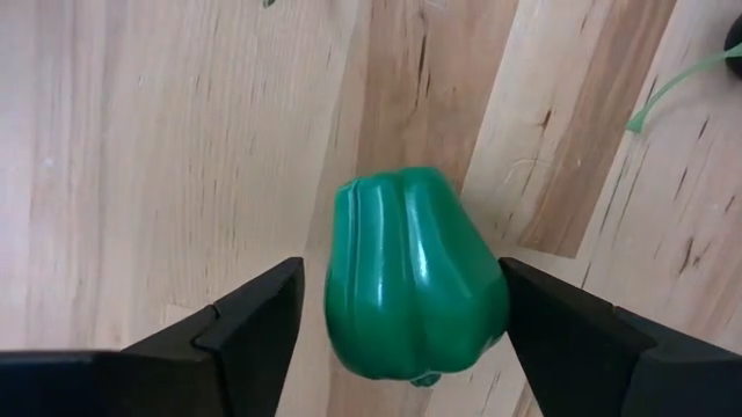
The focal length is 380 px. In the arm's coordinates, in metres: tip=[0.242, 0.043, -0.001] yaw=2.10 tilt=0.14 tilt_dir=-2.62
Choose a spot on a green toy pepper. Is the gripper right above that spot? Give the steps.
Green toy pepper: at (412, 284)
Spot straight below the gripper: (408, 277)
Error right in the image ≈ -0.001 m
Error up in the image ≈ 0.009 m
Image right, in the arm's axes = (cos(yaw), sin(yaw)) = (cos(2.10), sin(2.10)) = (-0.505, 0.863)
Image up, in the arm's axes = (-sin(yaw), cos(yaw)) = (-0.863, -0.505)
Move = error right × image right + error up × image up = -0.001 × (-0.505, 0.863) + 0.009 × (-0.863, -0.505) = (-0.007, -0.005) m
Goal = tip + move = (0.242, 0.043) + (-0.007, -0.005) = (0.235, 0.038) m
Distance to move = √((-0.007)² + (-0.005)²) = 0.009 m
Lined up (within 0.02 m)? 0.009 < 0.02, so yes
